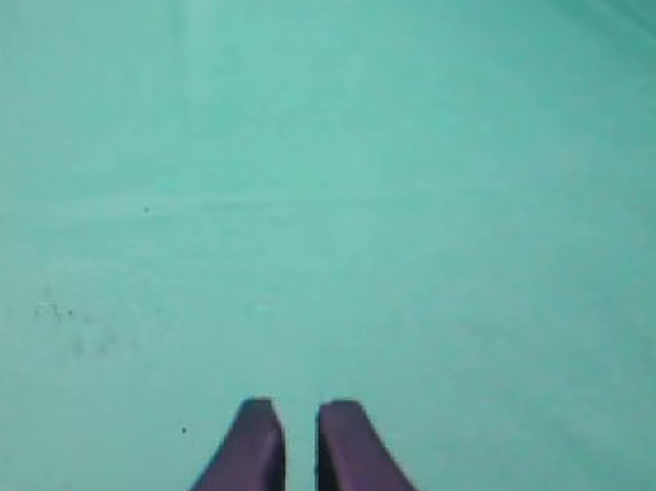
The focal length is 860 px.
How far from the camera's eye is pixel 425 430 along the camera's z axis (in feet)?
0.97

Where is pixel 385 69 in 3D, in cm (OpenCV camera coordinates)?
(3.4, -10.3, 49.6)

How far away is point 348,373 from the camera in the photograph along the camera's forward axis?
0.32m

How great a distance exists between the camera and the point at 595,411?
0.30m

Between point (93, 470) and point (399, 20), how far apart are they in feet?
1.17

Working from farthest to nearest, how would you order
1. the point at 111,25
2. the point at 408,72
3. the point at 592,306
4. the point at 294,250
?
the point at 111,25 → the point at 408,72 → the point at 294,250 → the point at 592,306

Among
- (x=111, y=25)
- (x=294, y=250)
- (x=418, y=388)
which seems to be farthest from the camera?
(x=111, y=25)

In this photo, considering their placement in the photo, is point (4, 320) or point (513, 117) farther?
point (513, 117)

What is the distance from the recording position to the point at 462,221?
0.38 metres

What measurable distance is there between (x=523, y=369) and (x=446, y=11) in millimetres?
306

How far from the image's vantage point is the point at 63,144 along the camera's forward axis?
1.492ft

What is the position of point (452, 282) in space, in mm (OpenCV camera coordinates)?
(51, 15, 353)

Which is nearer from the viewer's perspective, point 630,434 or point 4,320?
point 630,434

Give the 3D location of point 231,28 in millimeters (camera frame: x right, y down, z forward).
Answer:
(-63, -141, 551)

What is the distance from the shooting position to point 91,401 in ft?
1.03

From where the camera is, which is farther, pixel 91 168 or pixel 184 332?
pixel 91 168

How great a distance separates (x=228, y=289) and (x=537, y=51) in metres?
0.25

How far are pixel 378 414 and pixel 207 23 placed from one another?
34.2cm

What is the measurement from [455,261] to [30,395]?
176 mm

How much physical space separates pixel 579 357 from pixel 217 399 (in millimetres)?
132

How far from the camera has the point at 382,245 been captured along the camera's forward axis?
0.37 meters

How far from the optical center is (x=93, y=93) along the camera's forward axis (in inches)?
19.52

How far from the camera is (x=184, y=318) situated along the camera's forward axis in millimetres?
345
